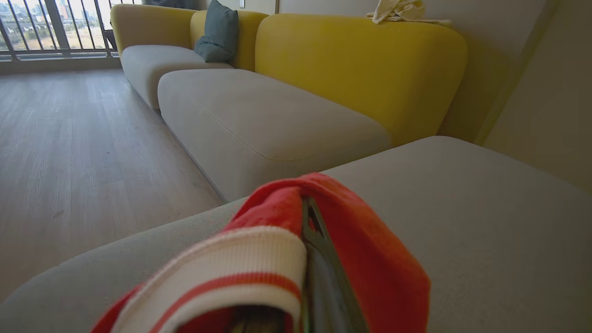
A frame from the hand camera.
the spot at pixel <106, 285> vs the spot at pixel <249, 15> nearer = The spot at pixel <106, 285>.
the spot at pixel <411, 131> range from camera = 77 cm.
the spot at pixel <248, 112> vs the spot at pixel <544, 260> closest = The spot at pixel <544, 260>.
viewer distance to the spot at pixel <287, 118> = 66 cm.
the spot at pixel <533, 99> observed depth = 73 cm.
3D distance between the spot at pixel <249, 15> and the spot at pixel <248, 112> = 93 cm.
